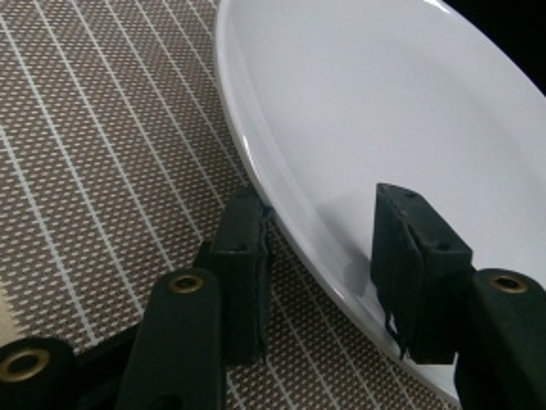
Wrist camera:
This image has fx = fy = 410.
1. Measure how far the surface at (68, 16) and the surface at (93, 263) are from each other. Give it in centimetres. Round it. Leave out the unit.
9
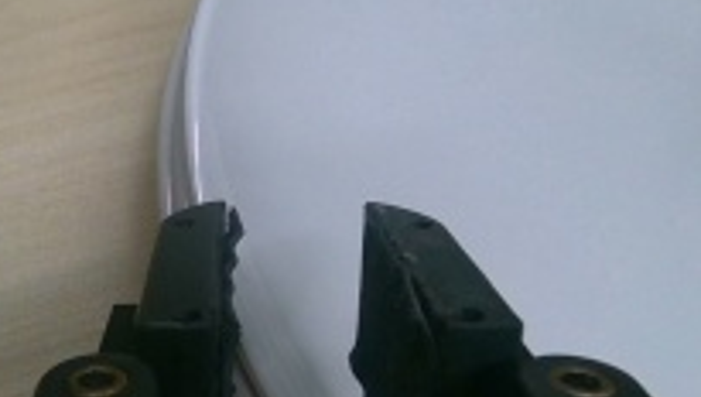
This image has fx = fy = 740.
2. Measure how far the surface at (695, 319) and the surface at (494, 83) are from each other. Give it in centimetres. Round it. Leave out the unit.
7
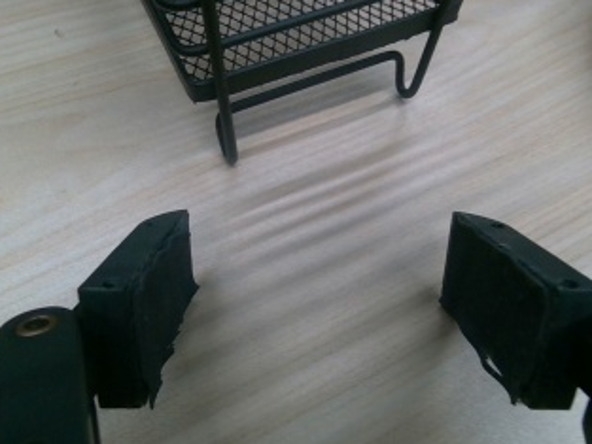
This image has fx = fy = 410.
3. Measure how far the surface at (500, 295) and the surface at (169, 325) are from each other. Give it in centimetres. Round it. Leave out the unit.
6
